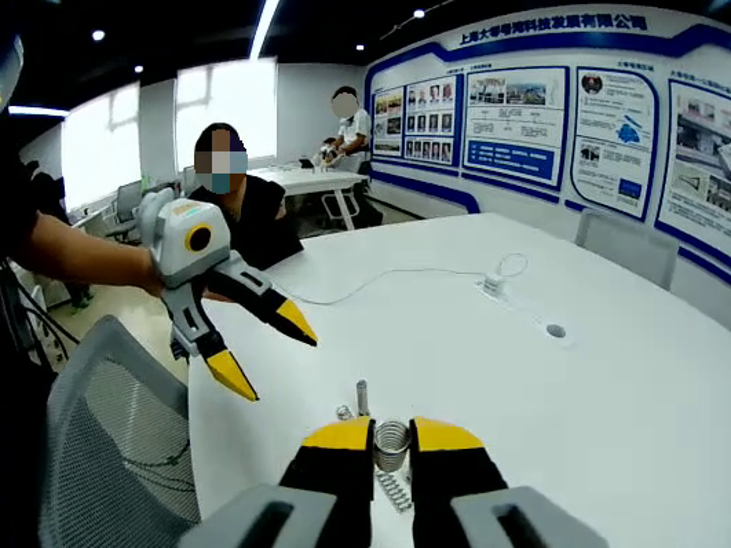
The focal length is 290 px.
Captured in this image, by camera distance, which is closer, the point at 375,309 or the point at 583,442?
the point at 583,442

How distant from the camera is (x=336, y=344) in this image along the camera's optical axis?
44.3 cm

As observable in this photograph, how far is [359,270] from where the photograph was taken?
683 millimetres

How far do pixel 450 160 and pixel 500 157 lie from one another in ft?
2.404

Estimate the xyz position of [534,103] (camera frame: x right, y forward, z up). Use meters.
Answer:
(1.354, 1.796, 1.437)

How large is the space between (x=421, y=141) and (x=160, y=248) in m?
3.672

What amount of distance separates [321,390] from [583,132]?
2329 mm

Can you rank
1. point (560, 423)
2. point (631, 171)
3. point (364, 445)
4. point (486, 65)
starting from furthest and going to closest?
point (486, 65) → point (631, 171) → point (560, 423) → point (364, 445)

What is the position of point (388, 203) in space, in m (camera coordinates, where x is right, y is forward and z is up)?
(0.359, 4.496, 1.125)

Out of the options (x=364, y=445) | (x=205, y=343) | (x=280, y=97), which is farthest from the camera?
(x=280, y=97)

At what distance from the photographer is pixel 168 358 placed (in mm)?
1496

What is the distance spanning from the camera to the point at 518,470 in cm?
22.7

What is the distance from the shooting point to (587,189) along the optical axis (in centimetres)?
162.6

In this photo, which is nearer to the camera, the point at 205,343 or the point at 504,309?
the point at 205,343

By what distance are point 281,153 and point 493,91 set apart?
3338 millimetres

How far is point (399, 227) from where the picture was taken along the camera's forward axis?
980 mm

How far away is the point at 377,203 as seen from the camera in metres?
4.824

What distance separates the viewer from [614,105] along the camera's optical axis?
1.169 m

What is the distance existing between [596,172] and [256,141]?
446.0 centimetres

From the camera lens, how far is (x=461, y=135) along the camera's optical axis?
2708 mm

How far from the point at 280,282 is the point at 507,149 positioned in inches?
96.66

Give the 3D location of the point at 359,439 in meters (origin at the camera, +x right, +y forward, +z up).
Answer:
(-0.003, 0.083, -0.053)

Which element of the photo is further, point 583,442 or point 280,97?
point 280,97
